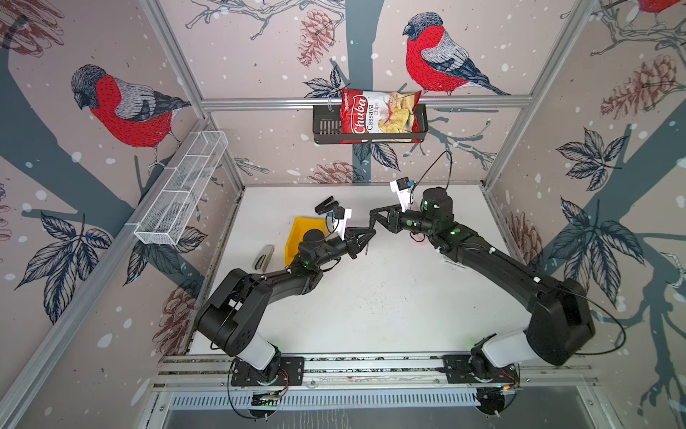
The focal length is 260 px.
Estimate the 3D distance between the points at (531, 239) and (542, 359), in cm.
63.8
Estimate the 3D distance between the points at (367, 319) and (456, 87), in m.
0.869
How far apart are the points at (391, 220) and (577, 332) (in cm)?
42.4
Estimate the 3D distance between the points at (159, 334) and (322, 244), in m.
0.571
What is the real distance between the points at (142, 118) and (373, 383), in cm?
98.2
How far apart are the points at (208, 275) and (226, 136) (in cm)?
54.3
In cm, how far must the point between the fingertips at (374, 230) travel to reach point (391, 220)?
9.0
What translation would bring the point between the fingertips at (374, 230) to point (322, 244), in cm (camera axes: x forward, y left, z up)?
-12.9, 14.2, -2.3
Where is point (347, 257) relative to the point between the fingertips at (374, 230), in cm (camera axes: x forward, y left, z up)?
20.2, 8.4, -12.2
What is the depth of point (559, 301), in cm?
42.2
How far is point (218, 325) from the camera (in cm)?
45.0
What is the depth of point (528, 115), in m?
0.979
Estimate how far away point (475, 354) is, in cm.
67.7
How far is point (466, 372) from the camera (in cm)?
73.7
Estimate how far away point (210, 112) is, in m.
0.972
